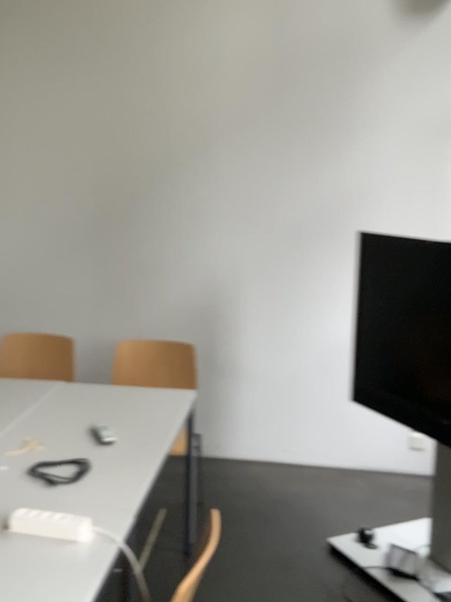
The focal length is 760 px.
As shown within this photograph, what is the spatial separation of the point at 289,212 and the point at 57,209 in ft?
4.45

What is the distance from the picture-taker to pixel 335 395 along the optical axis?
14.5 ft

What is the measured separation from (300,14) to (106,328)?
2.07 m

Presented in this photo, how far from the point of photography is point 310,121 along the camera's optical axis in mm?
4172

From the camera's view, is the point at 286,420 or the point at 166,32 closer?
the point at 166,32

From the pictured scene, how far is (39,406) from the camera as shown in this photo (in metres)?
2.97

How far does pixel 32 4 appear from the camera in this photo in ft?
13.9

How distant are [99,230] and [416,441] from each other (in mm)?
2177

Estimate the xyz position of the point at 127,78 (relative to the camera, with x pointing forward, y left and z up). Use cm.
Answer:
(424, 55, 126)

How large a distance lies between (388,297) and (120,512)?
196 centimetres

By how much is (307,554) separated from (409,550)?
1.48 ft

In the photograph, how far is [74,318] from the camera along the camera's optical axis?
4.48 metres

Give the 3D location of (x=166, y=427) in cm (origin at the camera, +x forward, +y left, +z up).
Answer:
(281, 22, -47)

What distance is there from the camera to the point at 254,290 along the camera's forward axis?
4361mm

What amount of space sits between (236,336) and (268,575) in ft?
5.04

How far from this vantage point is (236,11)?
13.5ft

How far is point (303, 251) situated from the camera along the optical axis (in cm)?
430

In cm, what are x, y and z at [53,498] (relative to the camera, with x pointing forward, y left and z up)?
(214, 49, -56)

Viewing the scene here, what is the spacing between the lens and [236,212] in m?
4.30
